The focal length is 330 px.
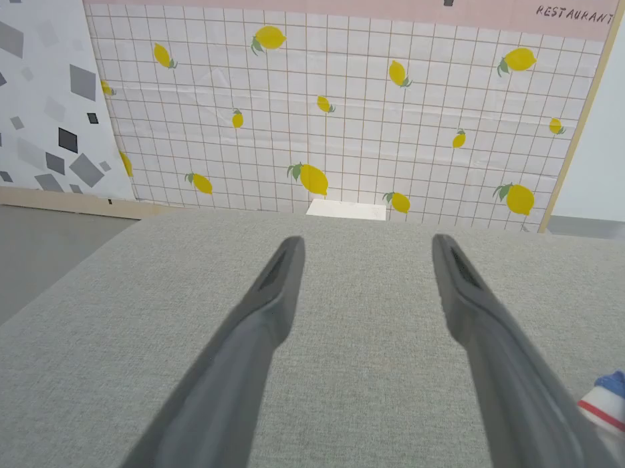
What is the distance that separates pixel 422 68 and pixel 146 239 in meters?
0.703

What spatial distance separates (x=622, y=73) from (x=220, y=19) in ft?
3.639

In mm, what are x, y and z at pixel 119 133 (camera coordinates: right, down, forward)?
(-565, -296, 1016)

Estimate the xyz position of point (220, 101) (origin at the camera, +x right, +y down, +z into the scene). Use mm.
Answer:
(-245, -358, 902)

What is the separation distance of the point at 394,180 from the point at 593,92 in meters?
0.539

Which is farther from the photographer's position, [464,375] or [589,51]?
[589,51]

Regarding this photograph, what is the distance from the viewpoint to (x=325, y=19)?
0.744 m

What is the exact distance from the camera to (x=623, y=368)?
8.62 inches

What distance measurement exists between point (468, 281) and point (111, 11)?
107.9 cm

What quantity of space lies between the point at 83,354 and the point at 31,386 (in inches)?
1.37

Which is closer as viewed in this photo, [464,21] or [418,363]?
[418,363]

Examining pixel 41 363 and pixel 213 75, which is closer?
pixel 41 363

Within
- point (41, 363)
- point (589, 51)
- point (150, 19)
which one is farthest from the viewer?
point (150, 19)

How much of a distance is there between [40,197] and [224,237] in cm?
117.0

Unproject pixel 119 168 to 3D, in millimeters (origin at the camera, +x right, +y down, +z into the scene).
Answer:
(-597, -206, 1084)

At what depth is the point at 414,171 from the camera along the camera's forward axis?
890 millimetres

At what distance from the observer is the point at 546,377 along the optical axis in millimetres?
63

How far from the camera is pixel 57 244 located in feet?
3.609

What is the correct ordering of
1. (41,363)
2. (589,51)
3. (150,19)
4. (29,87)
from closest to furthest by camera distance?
(41,363) → (589,51) → (150,19) → (29,87)

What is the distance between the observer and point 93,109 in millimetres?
987

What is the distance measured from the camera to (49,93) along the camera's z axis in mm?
989

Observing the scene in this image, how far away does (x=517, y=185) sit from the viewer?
0.844 m

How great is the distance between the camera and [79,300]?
0.334 m
